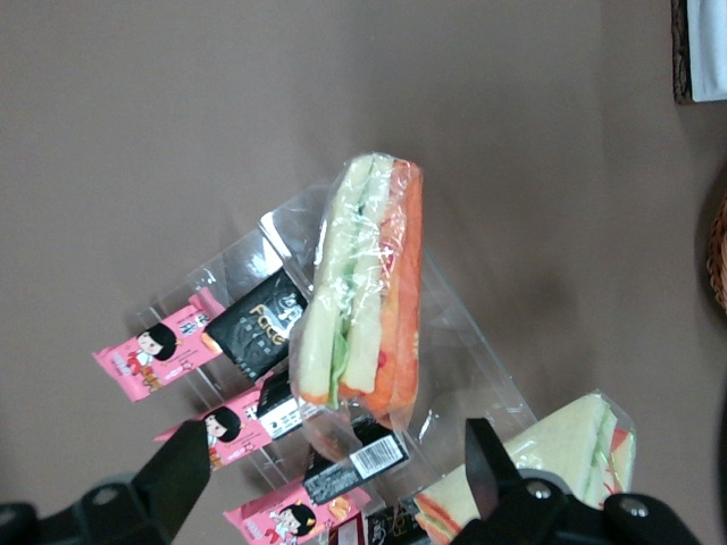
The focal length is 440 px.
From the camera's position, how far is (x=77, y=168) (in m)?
0.398

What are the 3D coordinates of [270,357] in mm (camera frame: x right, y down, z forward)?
(-68, 59, 307)

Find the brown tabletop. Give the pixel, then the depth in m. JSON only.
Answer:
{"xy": [147, 137], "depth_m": 0.396}

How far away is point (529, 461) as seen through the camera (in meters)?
0.259

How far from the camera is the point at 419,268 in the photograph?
22.3 centimetres

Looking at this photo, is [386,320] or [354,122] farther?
[354,122]

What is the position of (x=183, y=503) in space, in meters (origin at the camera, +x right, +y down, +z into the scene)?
(-0.051, 0.064, 0.120)

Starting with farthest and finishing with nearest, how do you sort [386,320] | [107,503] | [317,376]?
[386,320]
[317,376]
[107,503]

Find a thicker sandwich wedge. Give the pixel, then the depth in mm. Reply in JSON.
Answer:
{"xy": [567, 449], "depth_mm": 257}

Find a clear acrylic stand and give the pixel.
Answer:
[465, 342]

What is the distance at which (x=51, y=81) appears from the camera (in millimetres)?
385

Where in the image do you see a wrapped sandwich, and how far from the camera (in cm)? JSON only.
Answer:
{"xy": [360, 298], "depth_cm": 19.2}

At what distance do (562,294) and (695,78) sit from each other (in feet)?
0.717

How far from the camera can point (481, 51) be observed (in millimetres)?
393

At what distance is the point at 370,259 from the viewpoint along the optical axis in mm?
205

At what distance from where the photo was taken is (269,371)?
339mm

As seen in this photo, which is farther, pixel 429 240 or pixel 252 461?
pixel 252 461

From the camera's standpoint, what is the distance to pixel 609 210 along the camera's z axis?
0.421m

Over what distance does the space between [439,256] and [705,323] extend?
28.7 centimetres

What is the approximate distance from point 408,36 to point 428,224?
6.65 inches

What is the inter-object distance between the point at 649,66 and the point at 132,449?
627 mm
